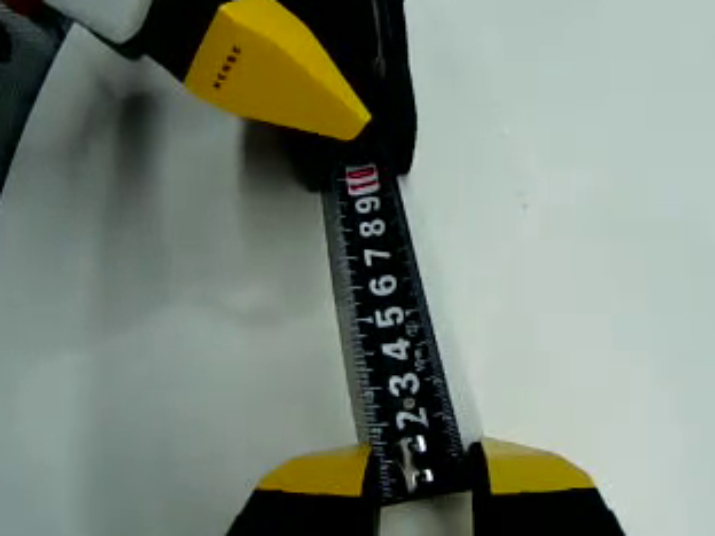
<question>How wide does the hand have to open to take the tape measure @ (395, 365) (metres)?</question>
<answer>0.024m.</answer>
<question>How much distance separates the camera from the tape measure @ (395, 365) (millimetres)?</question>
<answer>124mm.</answer>
